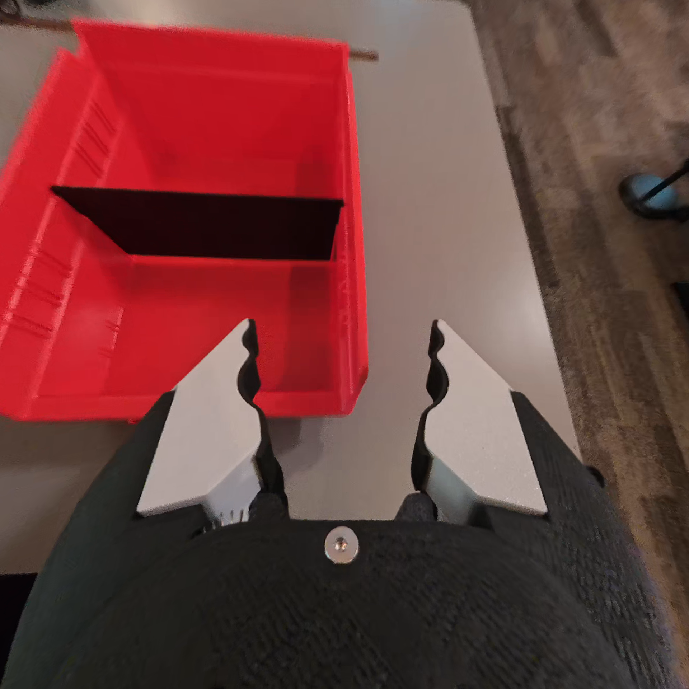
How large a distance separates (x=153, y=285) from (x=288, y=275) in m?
0.122

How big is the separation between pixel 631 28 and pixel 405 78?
2.636 meters

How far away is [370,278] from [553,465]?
241mm

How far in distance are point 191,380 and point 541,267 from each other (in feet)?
4.460

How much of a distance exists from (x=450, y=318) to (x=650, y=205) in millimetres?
1633

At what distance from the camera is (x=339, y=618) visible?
4.2 cm

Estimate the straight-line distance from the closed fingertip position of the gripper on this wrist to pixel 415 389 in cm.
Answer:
13.0

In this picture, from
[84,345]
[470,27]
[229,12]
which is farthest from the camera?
[470,27]

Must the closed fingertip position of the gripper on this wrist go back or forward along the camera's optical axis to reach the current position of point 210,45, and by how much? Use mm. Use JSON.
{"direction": "forward", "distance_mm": 79}

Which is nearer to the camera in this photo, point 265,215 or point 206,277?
point 265,215

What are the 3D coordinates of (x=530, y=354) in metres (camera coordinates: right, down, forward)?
(0.176, 0.010, 0.273)

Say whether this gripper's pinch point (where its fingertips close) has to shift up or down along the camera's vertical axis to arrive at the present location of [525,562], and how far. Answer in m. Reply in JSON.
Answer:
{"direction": "down", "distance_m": 0.050}

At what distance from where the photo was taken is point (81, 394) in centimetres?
21.1

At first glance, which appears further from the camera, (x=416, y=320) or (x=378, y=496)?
(x=416, y=320)

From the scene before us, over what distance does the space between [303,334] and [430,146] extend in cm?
28.7

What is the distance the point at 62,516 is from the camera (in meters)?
0.203

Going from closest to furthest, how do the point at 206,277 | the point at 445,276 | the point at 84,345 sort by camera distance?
the point at 84,345 → the point at 206,277 → the point at 445,276

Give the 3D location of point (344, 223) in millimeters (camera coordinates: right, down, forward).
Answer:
(0, -87, 208)

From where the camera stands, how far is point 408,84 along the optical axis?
1.275ft

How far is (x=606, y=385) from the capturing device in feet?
3.268

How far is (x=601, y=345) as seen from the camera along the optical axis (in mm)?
1044

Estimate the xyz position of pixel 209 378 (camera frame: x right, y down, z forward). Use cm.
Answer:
(-4.4, 1.1, 9.5)

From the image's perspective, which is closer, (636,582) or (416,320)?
(636,582)

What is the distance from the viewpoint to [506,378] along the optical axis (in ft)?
0.866

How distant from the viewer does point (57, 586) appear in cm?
4.9

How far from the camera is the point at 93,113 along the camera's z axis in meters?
0.228

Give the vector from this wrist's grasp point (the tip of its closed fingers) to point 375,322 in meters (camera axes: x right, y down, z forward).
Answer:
(0.029, -0.007, 0.119)
